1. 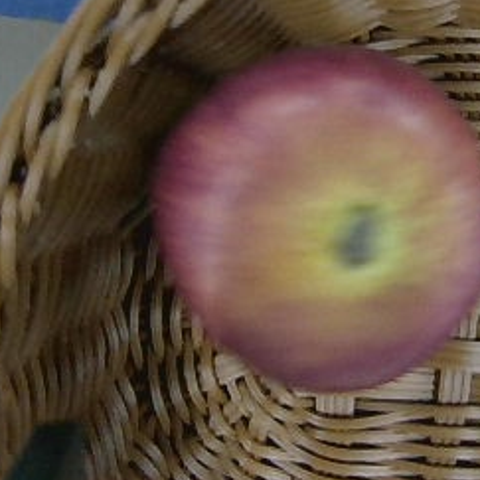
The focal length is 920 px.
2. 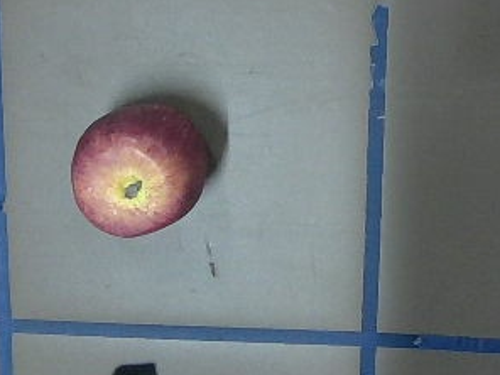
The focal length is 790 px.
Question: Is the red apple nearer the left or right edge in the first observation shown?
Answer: right

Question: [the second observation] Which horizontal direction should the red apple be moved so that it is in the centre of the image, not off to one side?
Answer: right

